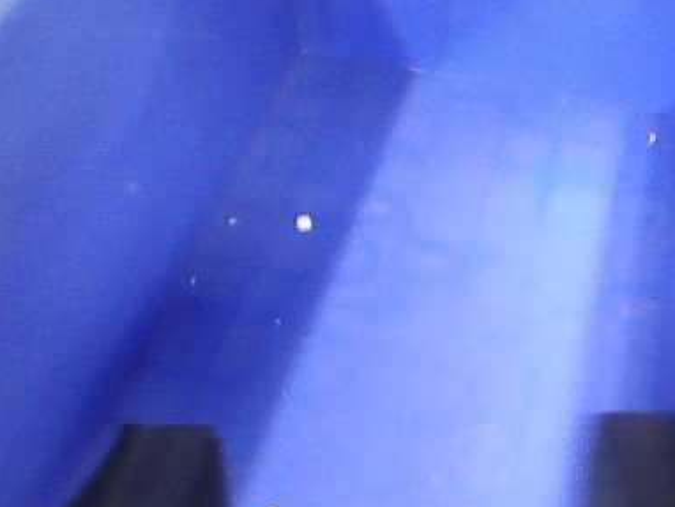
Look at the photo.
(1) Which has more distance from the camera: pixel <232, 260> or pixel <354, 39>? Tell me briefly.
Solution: I'd go with pixel <354, 39>.
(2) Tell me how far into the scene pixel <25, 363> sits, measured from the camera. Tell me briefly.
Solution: Maybe 0.308 metres.
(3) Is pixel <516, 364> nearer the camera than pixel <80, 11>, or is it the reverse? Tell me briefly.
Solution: Pixel <80, 11> is closer to the camera.
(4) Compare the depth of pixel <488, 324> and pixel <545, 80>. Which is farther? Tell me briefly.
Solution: The farther one is pixel <545, 80>.
